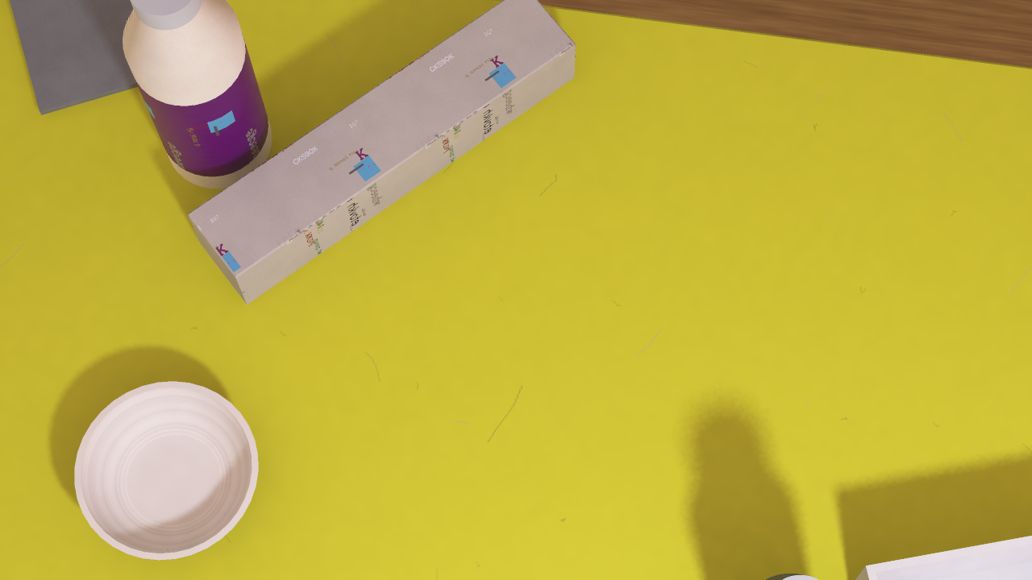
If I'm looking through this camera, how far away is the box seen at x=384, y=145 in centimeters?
I'd say 93.1 centimeters.
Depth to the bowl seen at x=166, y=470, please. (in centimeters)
91.2 centimeters from the camera.
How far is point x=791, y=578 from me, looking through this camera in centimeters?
Roughly 79.5 centimeters.
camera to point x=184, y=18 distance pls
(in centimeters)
I'd estimate 83.0 centimeters.
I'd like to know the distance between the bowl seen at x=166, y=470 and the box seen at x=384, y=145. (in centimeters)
Estimated: 18.4 centimeters.
